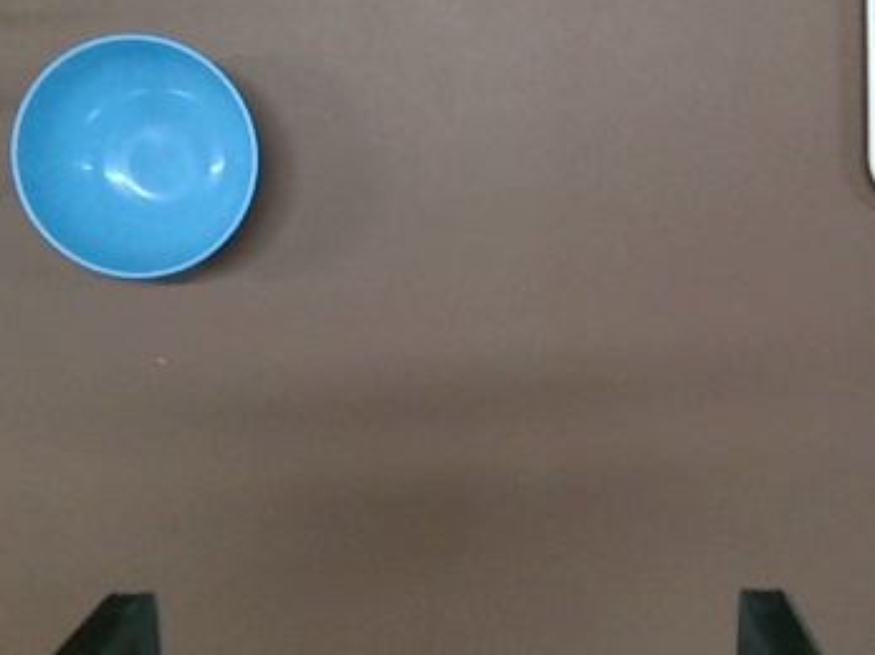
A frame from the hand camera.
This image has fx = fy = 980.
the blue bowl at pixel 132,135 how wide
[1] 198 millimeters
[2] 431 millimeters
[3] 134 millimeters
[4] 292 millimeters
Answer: 3
